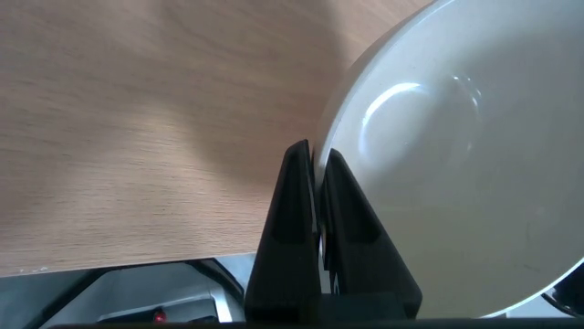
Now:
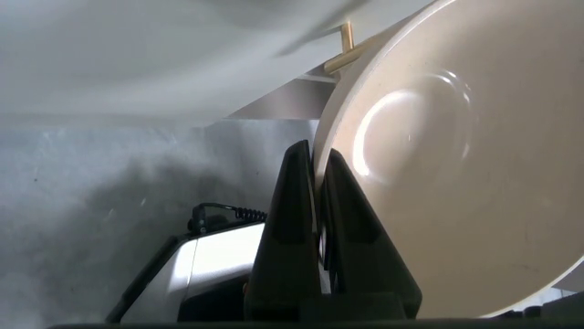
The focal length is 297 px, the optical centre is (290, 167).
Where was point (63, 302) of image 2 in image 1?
out of view
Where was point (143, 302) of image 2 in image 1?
out of view
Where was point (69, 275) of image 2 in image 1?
out of view
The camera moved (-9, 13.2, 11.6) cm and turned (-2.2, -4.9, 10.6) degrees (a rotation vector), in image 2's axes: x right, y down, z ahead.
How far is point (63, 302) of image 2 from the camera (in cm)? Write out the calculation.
Match in image 1: out of view, so can't triangulate
Depth ≈ 57.0 cm
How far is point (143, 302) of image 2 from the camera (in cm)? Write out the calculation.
Match in image 1: out of view, so can't triangulate
Depth ≈ 45.2 cm
